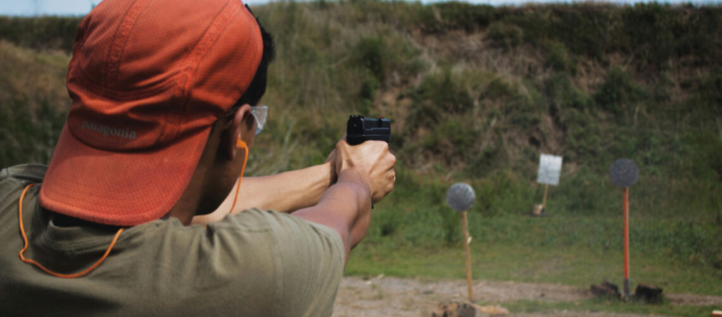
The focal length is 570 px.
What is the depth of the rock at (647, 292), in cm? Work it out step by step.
Edge pixels: (634, 291), (663, 296)
True size ~ 27.6 cm
Apparent size = sqrt((663 - 634)**2 + (296 - 291)**2) = 29 px
Depth = focal length * true size / apparent size = 570 * 27.6 / 29 = 542.5 cm
